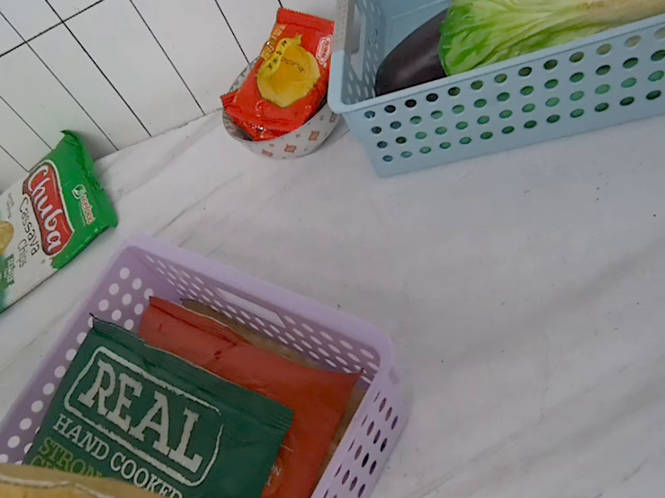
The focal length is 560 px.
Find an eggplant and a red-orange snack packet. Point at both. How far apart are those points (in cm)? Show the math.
Eggplant: at (414, 66), depth ≈ 44.0 cm
Red-orange snack packet: at (280, 96), depth ≈ 48.9 cm
Offset in the image plane ≈ 10.5 cm
Depth offset = 48.9 - 44.0 = 4.9 cm
Straight-line distance = √(offset in the image plane² + depth offset²) = √(10.5² + 4.9²) = 11.6 cm
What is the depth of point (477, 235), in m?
0.406
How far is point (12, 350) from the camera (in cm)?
59.6
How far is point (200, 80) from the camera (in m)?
0.621
